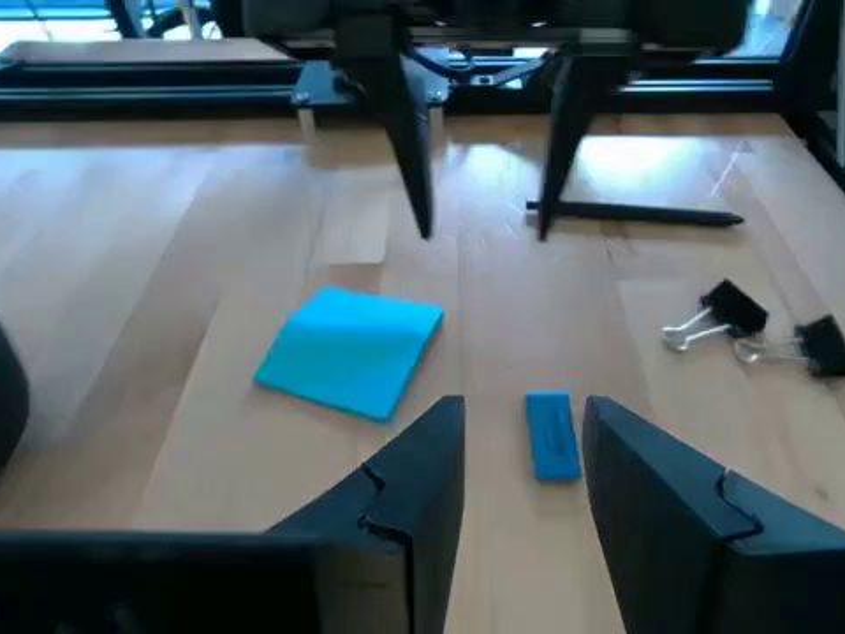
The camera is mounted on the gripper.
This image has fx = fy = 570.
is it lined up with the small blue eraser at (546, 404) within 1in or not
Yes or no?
no
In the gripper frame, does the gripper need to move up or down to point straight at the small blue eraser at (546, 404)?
down
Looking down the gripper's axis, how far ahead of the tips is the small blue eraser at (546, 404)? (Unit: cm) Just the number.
14.8
